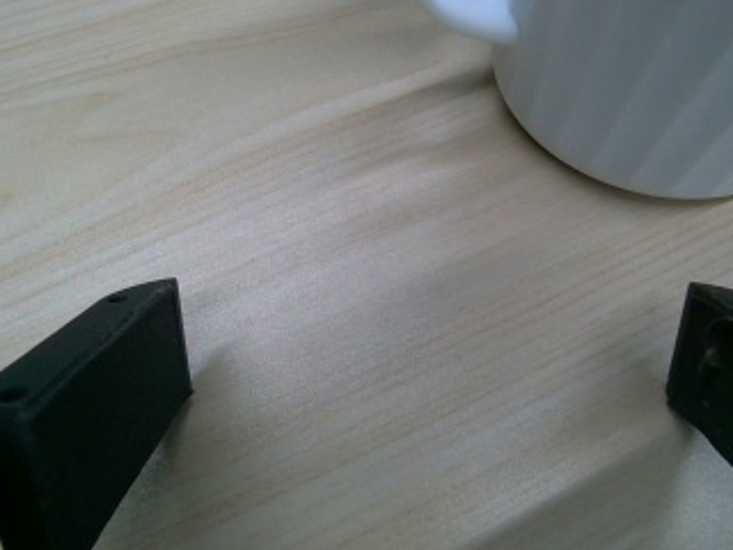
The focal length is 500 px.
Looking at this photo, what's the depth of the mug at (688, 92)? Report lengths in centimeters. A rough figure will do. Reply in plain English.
It's about 11 cm away.
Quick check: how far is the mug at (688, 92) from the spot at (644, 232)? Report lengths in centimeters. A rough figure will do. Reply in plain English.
About 5 cm apart.
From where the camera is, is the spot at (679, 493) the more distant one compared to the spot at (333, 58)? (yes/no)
No
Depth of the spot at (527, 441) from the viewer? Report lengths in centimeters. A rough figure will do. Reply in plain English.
The depth is 12 cm.
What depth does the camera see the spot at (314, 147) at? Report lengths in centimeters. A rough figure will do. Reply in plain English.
It's roughly 16 cm from the lens.
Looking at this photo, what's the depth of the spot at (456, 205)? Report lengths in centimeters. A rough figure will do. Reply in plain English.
15 cm from the camera.
